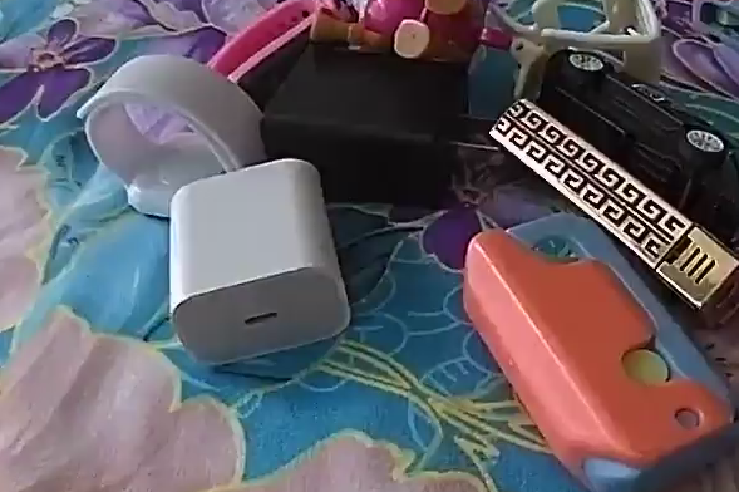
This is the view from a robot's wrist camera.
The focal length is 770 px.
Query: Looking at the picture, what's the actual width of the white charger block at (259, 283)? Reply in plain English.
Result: The white charger block at (259, 283): about 4.1 cm.
